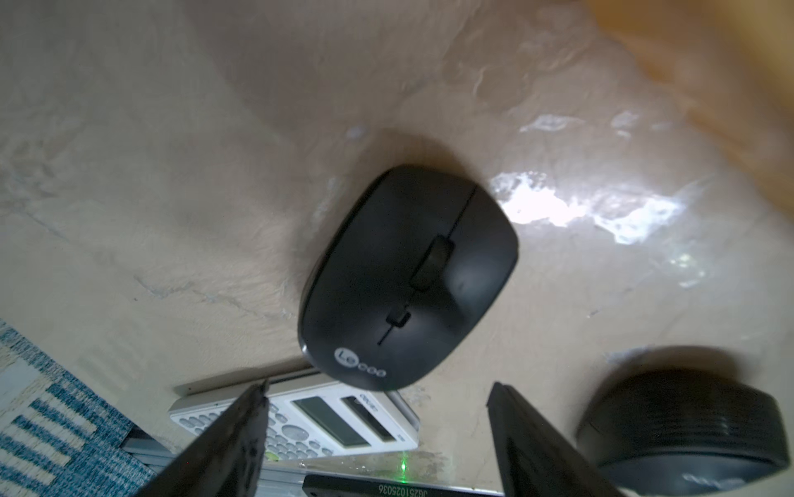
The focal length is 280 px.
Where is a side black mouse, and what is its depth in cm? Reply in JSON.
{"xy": [412, 271], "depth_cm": 8.6}
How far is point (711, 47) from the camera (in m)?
0.065
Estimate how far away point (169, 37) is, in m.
0.078
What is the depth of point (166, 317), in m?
0.154
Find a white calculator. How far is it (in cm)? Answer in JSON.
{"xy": [329, 418], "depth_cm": 16.7}
